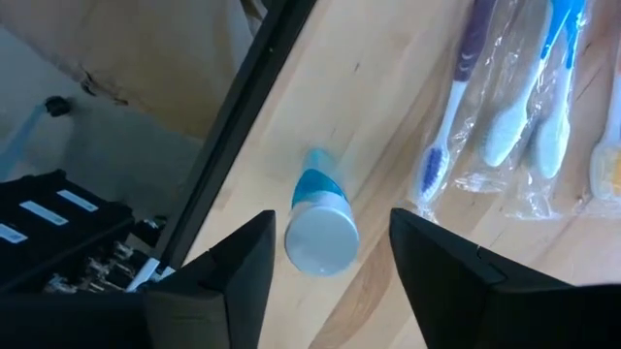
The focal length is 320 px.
### With respect to the gripper, is the blue-white toothbrush at (553,129) located on the left or on the right?
The blue-white toothbrush at (553,129) is positioned to the gripper's right.

### The blue-white toothbrush at (553,129) — how far ahead of the fingertips along the approach axis?
Moving straight along its axis, the tool tip reaches the level of the blue-white toothbrush at (553,129) after 58 millimetres.

